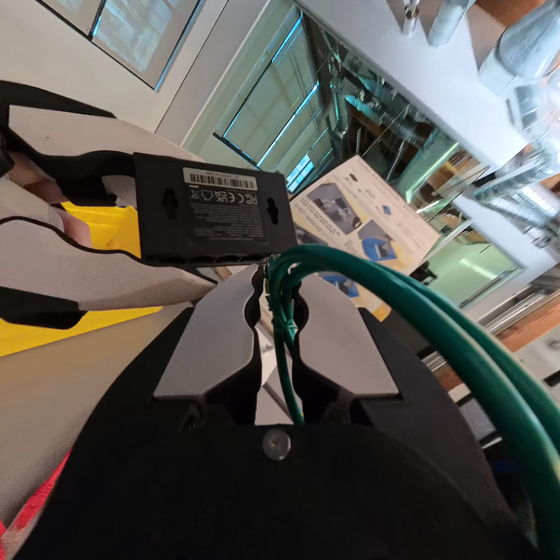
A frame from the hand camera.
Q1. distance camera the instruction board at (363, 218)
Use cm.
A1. 51.4 cm.

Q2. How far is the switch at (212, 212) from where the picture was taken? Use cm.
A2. 12.0 cm.

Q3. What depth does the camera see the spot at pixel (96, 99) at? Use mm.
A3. 2372 mm.

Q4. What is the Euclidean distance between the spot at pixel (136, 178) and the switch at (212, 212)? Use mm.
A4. 37 mm.

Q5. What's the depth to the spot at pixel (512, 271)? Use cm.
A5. 337.5 cm.

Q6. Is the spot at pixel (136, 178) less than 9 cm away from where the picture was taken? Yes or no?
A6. No.

